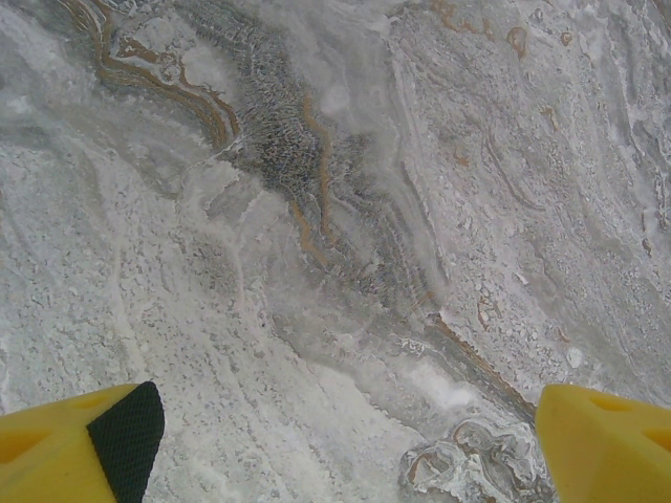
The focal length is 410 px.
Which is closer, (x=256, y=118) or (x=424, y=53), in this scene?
(x=256, y=118)

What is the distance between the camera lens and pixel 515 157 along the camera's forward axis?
207mm

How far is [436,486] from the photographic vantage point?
0.603ft

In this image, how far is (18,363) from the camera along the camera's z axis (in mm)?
135

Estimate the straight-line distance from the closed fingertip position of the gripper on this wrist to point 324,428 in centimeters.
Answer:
8.4

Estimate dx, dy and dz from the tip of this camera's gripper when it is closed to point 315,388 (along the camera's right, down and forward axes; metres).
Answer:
(-0.012, 0.021, 0.075)

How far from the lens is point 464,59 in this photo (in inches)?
7.86

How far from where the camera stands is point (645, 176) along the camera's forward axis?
0.238 meters

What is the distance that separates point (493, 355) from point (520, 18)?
6.85 inches

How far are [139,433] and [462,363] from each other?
0.146 m

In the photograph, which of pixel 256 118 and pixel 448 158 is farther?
pixel 448 158

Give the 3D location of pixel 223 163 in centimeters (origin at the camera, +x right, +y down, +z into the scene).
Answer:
(-4.5, -3.4, 16.0)

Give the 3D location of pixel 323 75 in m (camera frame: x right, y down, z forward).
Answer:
(-0.007, -0.075, 0.175)

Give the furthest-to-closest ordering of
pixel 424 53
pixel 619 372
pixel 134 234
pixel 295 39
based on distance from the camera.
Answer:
1. pixel 619 372
2. pixel 424 53
3. pixel 295 39
4. pixel 134 234

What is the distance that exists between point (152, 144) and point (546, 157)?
0.189m

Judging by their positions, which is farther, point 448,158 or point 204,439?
point 448,158

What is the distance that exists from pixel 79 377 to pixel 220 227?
71 mm

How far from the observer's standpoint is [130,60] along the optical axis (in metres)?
0.150

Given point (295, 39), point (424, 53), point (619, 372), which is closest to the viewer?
point (295, 39)

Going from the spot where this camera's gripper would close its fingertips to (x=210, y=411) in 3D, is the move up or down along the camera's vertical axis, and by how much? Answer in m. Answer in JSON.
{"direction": "down", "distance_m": 0.025}

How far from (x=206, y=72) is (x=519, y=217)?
15.9 cm

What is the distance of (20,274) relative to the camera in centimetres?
13.6

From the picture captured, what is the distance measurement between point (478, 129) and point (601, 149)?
0.083 m

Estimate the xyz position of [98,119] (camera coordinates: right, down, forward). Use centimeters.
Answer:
(-8.7, -4.7, 14.6)

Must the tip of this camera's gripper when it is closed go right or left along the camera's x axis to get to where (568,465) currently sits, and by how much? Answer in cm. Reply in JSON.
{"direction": "right", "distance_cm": 4.4}

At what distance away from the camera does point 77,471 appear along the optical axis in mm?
67

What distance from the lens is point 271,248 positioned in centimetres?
16.4
